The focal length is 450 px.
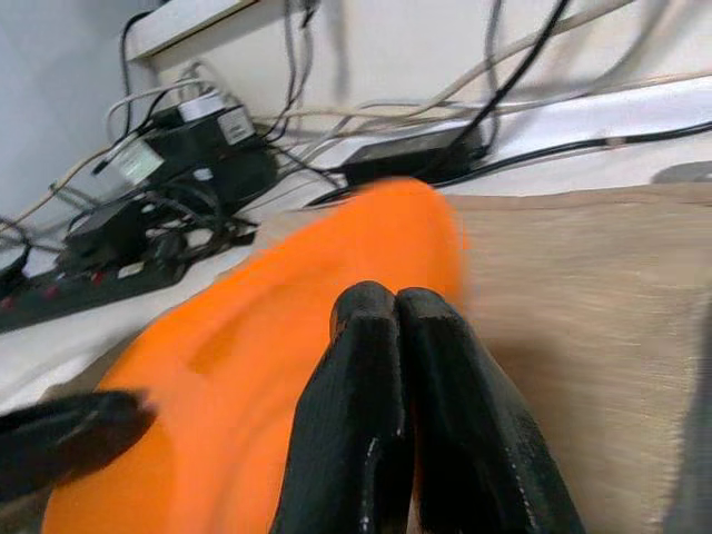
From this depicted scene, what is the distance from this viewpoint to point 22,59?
0.572 meters

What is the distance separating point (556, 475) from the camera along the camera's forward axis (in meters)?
0.058

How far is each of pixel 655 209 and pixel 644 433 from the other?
150 mm

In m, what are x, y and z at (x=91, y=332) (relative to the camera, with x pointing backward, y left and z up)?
(-0.390, 0.234, -0.062)

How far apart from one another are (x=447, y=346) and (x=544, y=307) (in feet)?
0.517

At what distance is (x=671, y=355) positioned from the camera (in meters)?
0.162

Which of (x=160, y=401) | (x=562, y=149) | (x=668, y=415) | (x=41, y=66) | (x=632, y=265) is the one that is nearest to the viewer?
(x=668, y=415)

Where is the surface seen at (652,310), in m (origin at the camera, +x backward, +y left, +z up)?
(-0.182, -0.122, -0.020)

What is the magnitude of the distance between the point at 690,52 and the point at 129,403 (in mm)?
432

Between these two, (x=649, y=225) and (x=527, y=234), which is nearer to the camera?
(x=649, y=225)

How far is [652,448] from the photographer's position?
0.136m

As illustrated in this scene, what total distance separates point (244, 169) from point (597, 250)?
1.388 ft

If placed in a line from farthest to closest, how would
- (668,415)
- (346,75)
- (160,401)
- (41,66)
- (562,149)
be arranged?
1. (41,66)
2. (346,75)
3. (562,149)
4. (160,401)
5. (668,415)

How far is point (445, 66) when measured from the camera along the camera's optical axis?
16.24 inches

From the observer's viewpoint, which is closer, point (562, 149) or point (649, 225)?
point (649, 225)

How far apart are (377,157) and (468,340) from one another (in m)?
0.381

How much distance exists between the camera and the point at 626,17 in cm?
31.9

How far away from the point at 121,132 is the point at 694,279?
0.674 meters

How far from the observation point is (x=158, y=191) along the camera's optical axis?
47.9cm

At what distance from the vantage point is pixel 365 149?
474 millimetres

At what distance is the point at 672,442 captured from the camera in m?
0.136

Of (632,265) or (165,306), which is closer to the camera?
(632,265)

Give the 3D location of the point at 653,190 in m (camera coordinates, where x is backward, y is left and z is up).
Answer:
(-0.256, -0.172, 0.041)
